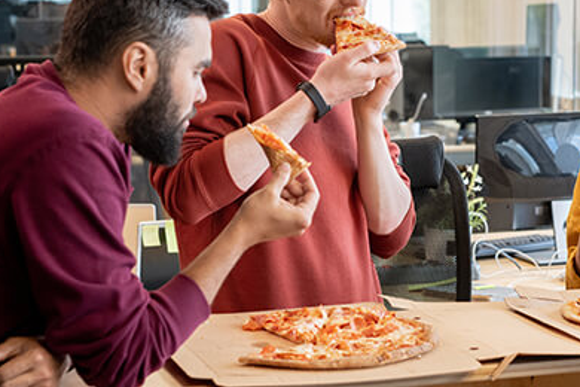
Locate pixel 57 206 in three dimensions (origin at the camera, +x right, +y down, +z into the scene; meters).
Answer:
(-0.27, 0.01, 1.56)

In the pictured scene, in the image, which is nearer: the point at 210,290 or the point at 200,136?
the point at 210,290

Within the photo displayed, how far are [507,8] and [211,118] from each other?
4579mm

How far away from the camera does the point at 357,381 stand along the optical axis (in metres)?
1.71

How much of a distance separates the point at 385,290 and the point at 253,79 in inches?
58.9

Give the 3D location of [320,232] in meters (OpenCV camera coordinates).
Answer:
(0.05, 0.07, 2.17)

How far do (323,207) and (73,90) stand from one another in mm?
593

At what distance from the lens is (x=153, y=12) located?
5.48 ft

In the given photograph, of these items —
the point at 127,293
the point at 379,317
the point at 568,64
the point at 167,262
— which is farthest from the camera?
the point at 568,64

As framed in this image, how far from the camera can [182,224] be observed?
2203 mm

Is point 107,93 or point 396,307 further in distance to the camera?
point 396,307

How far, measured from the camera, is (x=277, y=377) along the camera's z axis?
5.58 feet

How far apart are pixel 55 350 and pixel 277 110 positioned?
1.91 feet

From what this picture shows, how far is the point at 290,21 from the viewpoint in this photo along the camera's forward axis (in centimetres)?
220

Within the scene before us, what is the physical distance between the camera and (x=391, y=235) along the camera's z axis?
2284 millimetres

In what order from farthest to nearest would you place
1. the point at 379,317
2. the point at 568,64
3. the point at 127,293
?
the point at 568,64, the point at 379,317, the point at 127,293

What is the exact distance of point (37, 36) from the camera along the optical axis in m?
6.20

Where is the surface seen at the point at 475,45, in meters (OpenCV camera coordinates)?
(0.96, -0.77, 6.65)

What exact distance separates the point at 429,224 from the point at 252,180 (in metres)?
1.49

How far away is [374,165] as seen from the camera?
85.3 inches

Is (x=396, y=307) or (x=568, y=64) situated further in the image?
(x=568, y=64)

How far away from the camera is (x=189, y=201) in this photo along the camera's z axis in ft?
6.78

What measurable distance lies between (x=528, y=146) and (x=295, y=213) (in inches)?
86.2
